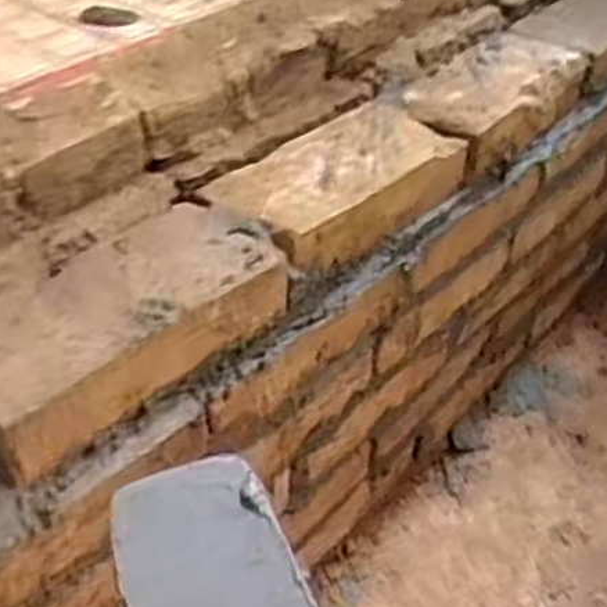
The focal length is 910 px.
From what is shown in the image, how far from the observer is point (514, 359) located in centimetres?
118.0

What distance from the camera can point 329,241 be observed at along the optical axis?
2.279 feet

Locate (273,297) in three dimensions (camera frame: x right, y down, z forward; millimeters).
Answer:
(-22, -4, 662)

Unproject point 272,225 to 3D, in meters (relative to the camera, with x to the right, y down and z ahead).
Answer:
(-0.023, -0.058, 0.683)

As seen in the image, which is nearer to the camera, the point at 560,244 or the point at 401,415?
the point at 401,415

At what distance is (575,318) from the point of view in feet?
4.229

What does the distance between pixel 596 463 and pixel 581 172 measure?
0.353 metres

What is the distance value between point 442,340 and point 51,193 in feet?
1.451

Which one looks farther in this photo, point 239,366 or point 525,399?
point 525,399

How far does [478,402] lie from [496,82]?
15.70 inches

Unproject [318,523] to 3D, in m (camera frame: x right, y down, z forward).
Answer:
(0.014, 0.211, 0.869)

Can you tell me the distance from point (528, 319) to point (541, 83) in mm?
344

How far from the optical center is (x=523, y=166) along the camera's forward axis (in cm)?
92.6

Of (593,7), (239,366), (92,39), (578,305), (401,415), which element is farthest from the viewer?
(578,305)

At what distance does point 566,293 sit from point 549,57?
0.408 m

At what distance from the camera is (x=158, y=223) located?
0.678 meters

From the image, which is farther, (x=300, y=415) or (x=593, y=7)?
(x=593, y=7)

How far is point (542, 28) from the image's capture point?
1.052m

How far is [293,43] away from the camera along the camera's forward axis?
0.793 metres

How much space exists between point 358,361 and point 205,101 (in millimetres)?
251

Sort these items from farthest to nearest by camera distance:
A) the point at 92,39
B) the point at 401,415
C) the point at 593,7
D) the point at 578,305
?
the point at 578,305 → the point at 593,7 → the point at 401,415 → the point at 92,39

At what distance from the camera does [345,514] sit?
928mm

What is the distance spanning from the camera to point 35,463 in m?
0.530
